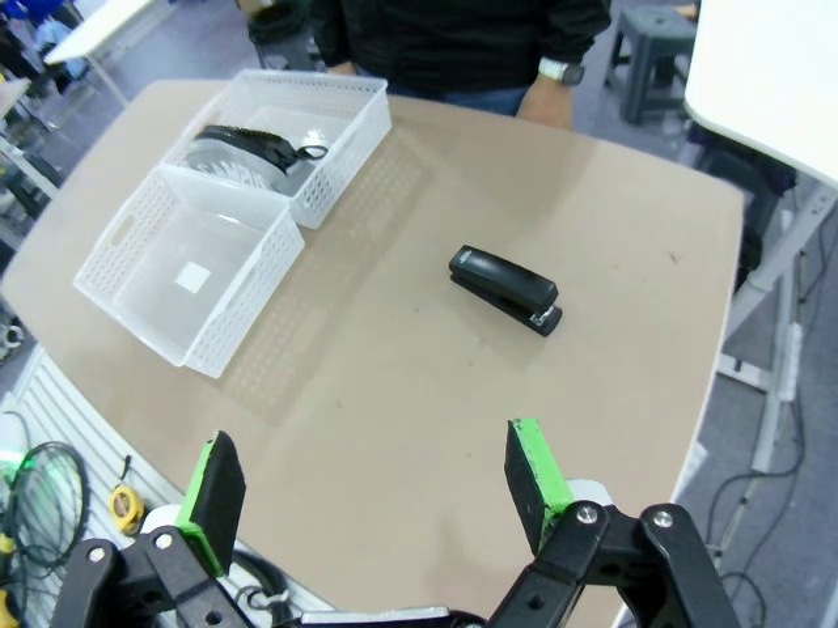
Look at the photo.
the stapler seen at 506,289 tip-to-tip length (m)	0.119
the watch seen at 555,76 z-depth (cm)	57.9
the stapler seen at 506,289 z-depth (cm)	42.7
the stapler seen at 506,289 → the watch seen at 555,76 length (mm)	364
